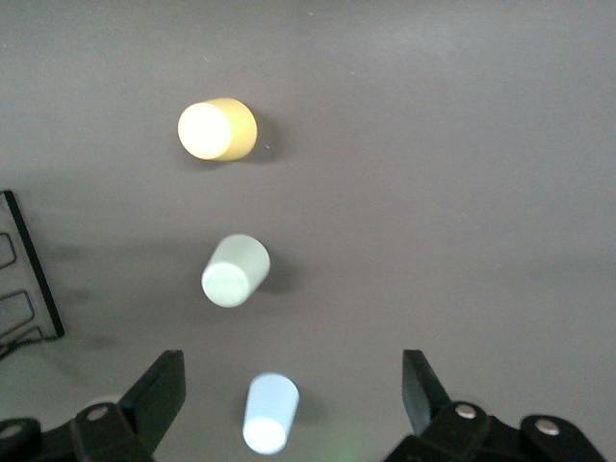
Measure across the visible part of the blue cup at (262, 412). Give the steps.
Physical span ≈ 6.7 cm
Opposite edges: (246, 408), (292, 419)
Span in pixels = sqrt((292 - 246)^2 + (419 - 408)^2) = 47 px
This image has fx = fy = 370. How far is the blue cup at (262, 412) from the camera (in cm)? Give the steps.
Distance from the camera = focal length * physical span / span in pixels = 370 * 6.7 / 47 = 52.7 cm
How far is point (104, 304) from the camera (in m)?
0.543
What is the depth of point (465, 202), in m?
0.475
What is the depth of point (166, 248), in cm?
51.3
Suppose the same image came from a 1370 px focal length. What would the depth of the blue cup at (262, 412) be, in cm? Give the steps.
Distance from the camera = focal length * physical span / span in pixels = 1370 * 6.7 / 47 = 195.3 cm
